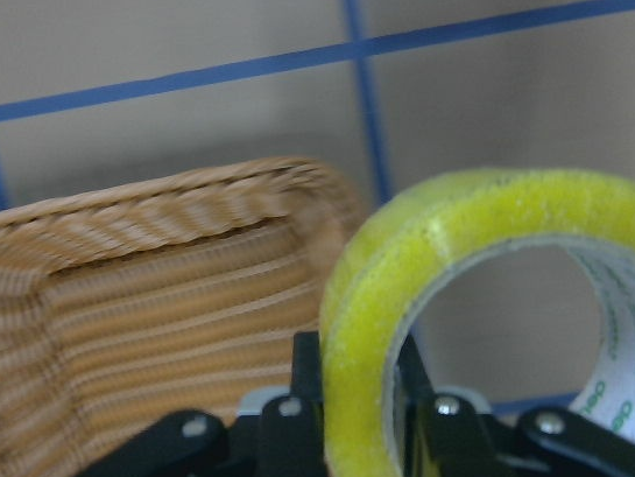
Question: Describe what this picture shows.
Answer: A black gripper holds a roll of yellow tape beside a woven tan basket, above a grey surface marked with blue lines.

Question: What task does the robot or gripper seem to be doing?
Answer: Moving a roll of tape, perhaps to or from the basket.

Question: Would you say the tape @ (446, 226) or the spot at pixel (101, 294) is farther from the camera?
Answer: The spot at pixel (101, 294)

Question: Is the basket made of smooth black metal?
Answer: No, the basket is tan and has a woven look.

